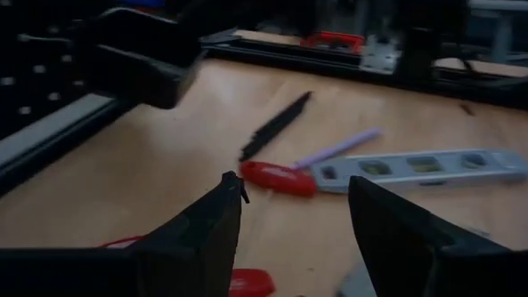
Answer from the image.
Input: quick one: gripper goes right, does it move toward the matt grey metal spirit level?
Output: yes
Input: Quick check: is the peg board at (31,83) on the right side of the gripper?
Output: no
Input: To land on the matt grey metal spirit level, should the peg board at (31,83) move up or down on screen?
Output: down
